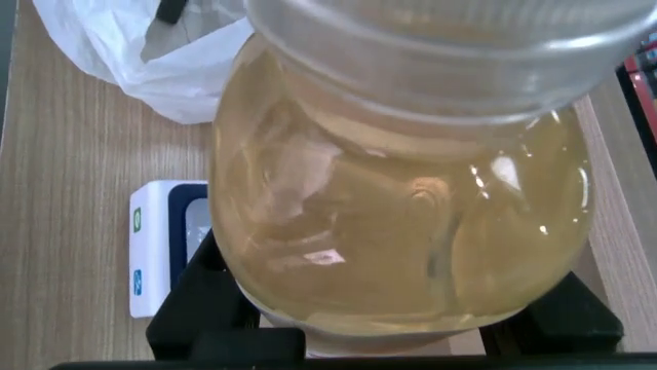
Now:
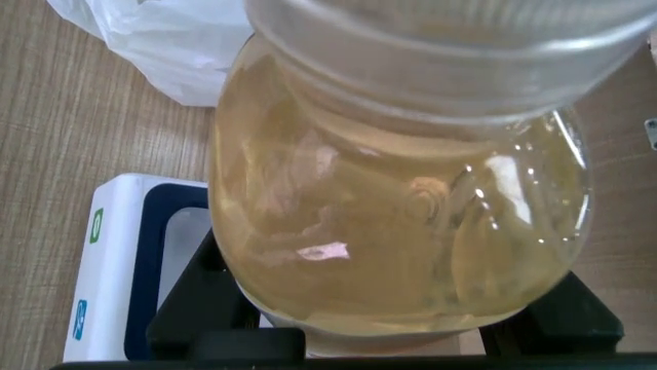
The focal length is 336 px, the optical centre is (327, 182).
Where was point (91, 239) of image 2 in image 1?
[135, 230]
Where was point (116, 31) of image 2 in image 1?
[131, 82]
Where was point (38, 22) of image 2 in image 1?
[71, 80]
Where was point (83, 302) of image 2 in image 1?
[138, 271]
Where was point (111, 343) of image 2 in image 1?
[163, 291]
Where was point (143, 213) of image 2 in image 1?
[168, 207]
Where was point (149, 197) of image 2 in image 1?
[171, 196]
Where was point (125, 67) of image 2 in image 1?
[135, 103]
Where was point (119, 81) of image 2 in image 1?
[133, 114]
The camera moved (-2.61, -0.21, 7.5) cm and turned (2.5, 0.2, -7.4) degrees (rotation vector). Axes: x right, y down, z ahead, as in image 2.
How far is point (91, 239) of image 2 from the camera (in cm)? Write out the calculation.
In image 1: (135, 230)
Lens distortion: small
Corrected for the turn = (135, 230) rotated by (-2.5, -0.2, 7.4) degrees = (127, 220)
Disparity in x = 127 - 91 = 36 px
Pixels from centre = 127 - 327 = -200 px
Depth = (focal length * move right - pixels from centre * move ahead) / disparity = (336 * (-2.61) - (-200) * 7.5) / 36 = (-876.96 - (-1500)) / 36 = 623.04 / 36 = 17.3 cm
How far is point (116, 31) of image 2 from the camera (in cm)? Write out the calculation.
In image 1: (131, 82)
Lens distortion: small
Corrected for the turn = (131, 82) rotated by (-2.5, -0.2, 7.4) degrees = (146, 73)
Disparity in y = 73 - 31 = 42 px
Pixels from centre = 73 - 182 = -109 px
Depth = (focal length * move down - pixels from centre * move ahead) / disparity = (336 * (-0.21) - (-109) * 7.5) / 42 = (-70.56 - (-817.5)) / 42 = 746.94 / 42 = 17.8 cm
